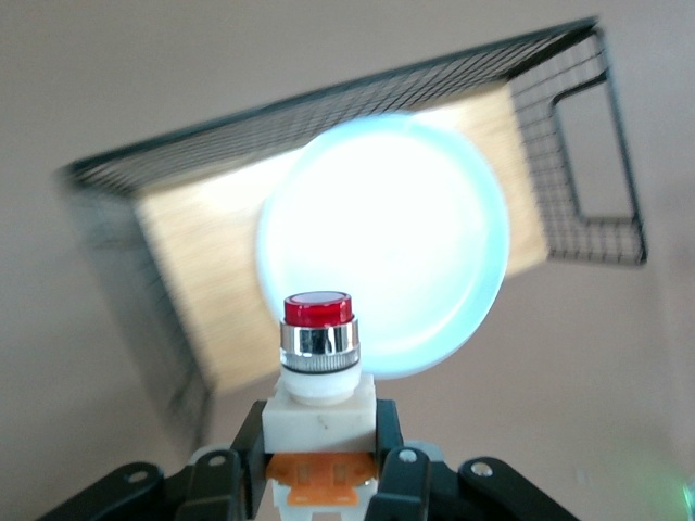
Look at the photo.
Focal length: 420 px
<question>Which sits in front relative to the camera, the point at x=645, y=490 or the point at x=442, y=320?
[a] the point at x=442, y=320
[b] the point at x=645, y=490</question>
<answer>a</answer>
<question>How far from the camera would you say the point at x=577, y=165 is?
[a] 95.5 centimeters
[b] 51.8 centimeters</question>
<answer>b</answer>
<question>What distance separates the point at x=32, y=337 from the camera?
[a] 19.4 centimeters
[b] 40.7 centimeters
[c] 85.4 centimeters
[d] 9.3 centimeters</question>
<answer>b</answer>
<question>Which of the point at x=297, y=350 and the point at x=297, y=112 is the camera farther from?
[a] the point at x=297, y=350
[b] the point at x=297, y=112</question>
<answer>b</answer>
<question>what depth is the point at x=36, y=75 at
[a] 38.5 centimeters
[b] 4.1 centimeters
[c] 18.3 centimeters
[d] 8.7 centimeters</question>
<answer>a</answer>
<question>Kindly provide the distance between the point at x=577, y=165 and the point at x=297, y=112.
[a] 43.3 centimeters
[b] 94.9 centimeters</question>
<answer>a</answer>
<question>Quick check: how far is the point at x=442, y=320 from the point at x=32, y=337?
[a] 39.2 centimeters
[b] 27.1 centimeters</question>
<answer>a</answer>
